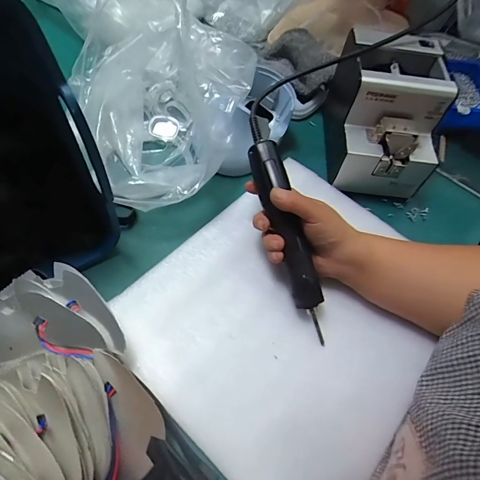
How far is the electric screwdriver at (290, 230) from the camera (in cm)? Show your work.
Opposite edges: (255, 142), (323, 345)
Real size parallel to the image plane ≈ 24.3 cm
Size in pixels = √((323 - 255)² + (345 - 142)²) = 214 px
Focal length ≈ 350 px
Depth = focal length · real size / size in pixels = 350 · 24.3 / 214 = 39.7 cm
